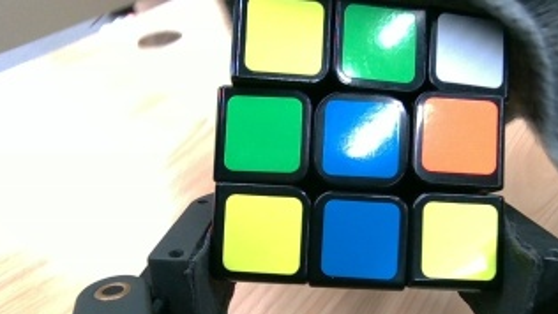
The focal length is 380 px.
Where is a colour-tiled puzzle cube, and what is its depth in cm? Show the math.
Location: (359, 149)
Edge pixels: (215, 139), (503, 149)
Size in the image = sqrt((503 - 215)^2 + (149 - 139)^2) = 288 px
Real size ≈ 5.9 cm
Depth = focal length * real size / size in the image = 380 * 5.9 / 288 = 7.8 cm
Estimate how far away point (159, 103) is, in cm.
31.5
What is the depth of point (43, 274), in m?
0.201
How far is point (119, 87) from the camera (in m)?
0.340
